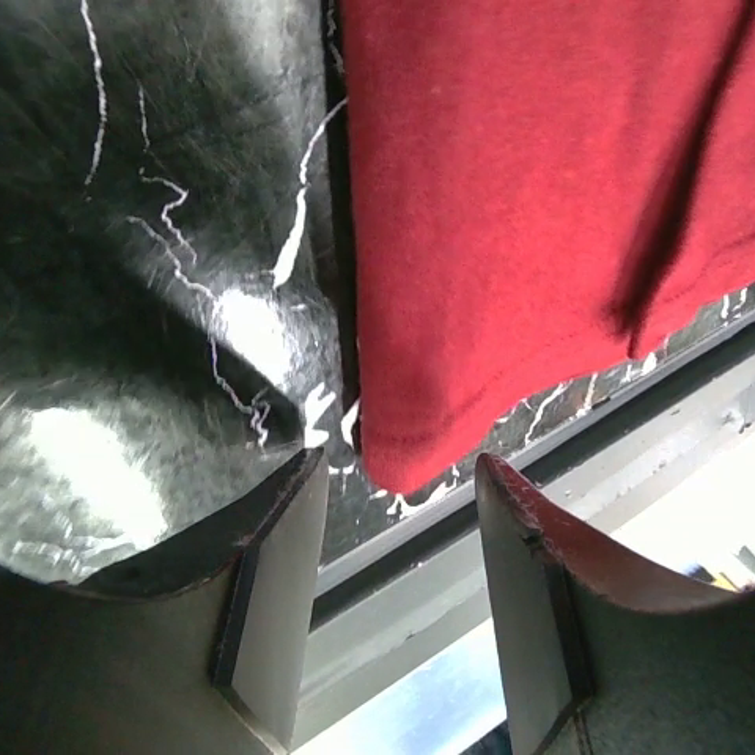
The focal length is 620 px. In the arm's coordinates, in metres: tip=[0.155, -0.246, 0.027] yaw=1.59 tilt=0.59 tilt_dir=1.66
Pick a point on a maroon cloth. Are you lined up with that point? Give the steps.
Maroon cloth: at (574, 172)
Where the gripper would land: (385, 444)
Error right in the image ≈ 0.052 m
Error up in the image ≈ 0.056 m
Image right, in the arm's axes = (cos(yaw), sin(yaw)) = (cos(1.59), sin(1.59)) = (-0.019, 1.000)
Image up, in the arm's axes = (-sin(yaw), cos(yaw)) = (-1.000, -0.019)
Move = error right · image right + error up · image up = 0.052 · (-0.019, 1.000) + 0.056 · (-1.000, -0.019) = (-0.057, 0.051) m
Goal = tip + move = (0.155, -0.246) + (-0.057, 0.051) = (0.098, -0.195) m
Distance to move = √((-0.057)² + 0.051²) = 0.076 m
Lined up (within 0.02 m)? 0.076 ≥ 0.02, so no
